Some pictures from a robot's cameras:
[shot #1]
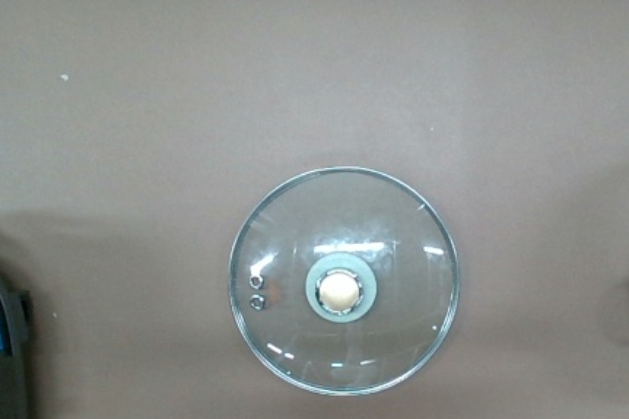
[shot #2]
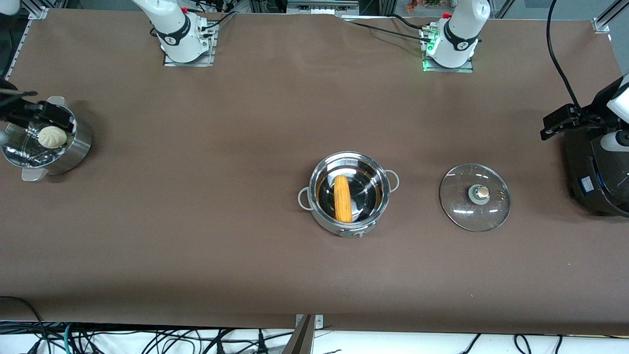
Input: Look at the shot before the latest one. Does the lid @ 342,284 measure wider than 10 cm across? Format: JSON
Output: {"estimate": true}
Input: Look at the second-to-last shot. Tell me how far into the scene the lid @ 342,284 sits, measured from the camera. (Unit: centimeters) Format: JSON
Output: {"estimate_cm": 53.8}
